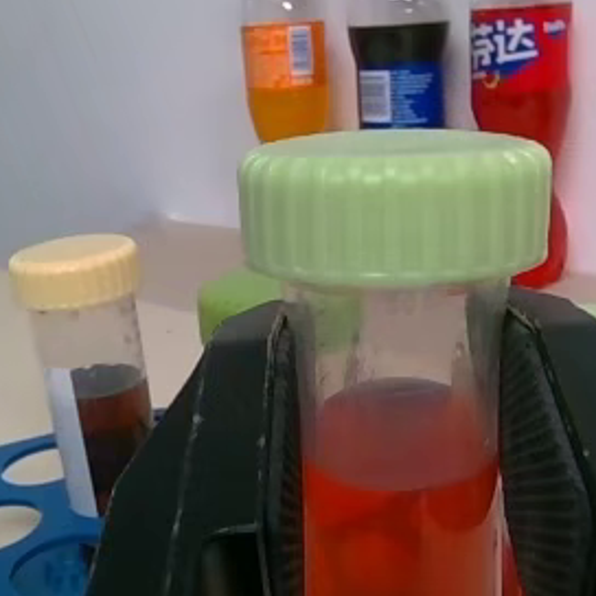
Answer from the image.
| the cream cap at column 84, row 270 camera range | 21.8 cm |
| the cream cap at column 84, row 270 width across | 3.2 cm |
